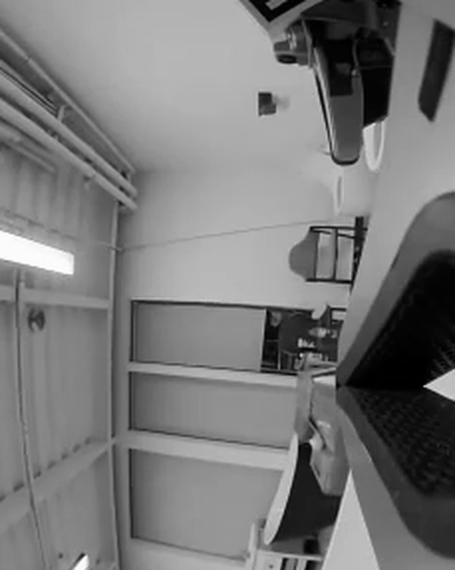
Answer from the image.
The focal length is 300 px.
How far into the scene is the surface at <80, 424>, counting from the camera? 2.90m
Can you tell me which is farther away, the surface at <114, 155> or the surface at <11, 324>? The surface at <114, 155>
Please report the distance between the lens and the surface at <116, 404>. 3.47m
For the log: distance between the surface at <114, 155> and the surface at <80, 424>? 3.06m
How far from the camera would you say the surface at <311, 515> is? 2.34m
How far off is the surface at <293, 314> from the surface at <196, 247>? 1.36m
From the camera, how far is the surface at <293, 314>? 3.17m
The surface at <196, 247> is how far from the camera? 3.62m
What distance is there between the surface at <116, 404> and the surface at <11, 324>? 1.89m
